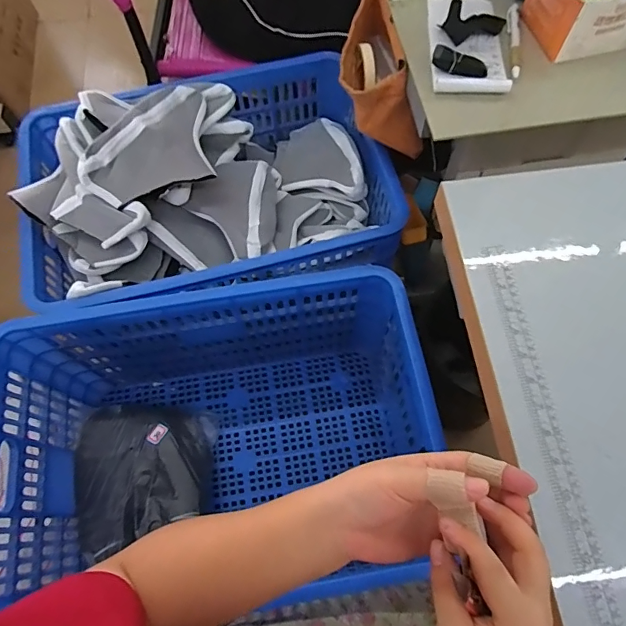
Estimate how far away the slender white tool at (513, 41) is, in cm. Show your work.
Opposite edges: (512, 4), (516, 80)
True size parallel to the image plane ≈ 9.5 cm
Size in the image = √((516 - 512)² + (80 - 4)²) = 76 px
Focal length ≈ 440 px
Distance from the camera = focal length · true size / size in the image = 440 · 9.5 / 76 = 55.0 cm
